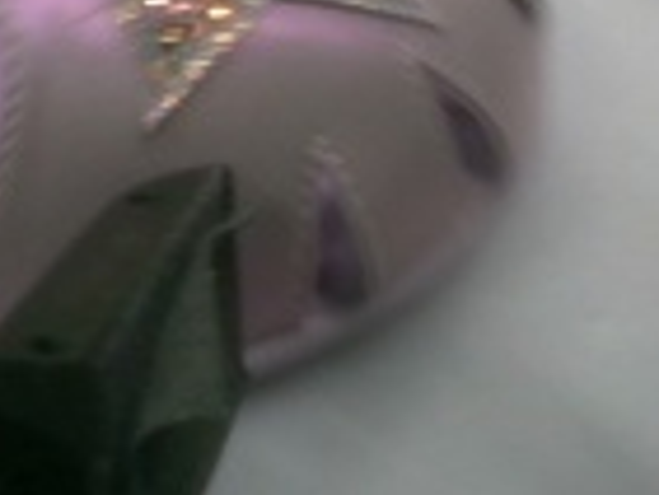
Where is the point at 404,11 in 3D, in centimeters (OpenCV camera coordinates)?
(0.7, -2.3, 9.7)

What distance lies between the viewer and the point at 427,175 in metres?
0.121

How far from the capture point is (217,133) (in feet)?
0.303

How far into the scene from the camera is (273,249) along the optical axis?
0.097 metres

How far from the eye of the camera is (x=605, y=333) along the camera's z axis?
0.449 feet

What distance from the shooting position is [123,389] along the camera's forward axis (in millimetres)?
69

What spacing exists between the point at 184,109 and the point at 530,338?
0.212ft

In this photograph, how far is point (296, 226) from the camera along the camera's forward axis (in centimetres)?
9.7

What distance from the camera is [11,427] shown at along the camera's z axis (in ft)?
0.221

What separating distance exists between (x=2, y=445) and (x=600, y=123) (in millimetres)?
110

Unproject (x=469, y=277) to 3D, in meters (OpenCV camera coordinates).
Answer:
(0.020, 0.004, 0.139)

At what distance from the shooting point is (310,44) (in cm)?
9.5

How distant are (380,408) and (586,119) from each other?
5.7cm

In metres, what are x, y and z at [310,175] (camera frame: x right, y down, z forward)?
(-0.001, -0.007, 0.096)

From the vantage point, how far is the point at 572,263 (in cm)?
14.2
